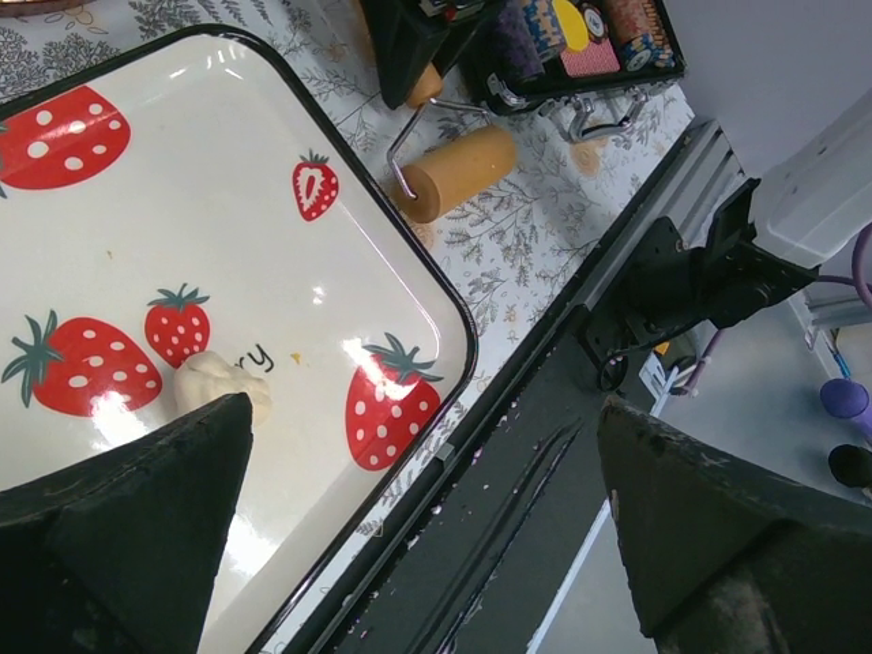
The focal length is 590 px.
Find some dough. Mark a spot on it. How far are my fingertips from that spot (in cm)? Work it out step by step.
Where the fingertips would meet: pixel (419, 407), depth ≈ 14.9 cm
Dough: pixel (206, 380), depth ≈ 27.4 cm
Forward = object depth - fingertip depth = 27.4 - 14.9 = 12.5 cm
Right of the fingertips ≈ -10.2 cm
Down from the fingertips ≈ 0.4 cm
Total distance = √(forward² + right² + down²) = √(12.5² + (-10.2)² + 0.4²) = 16.1 cm
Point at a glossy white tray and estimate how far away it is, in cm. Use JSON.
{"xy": [130, 187], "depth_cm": 29.9}
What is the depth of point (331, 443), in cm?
33.9
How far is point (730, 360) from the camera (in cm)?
62.4
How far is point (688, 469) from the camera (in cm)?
9.6
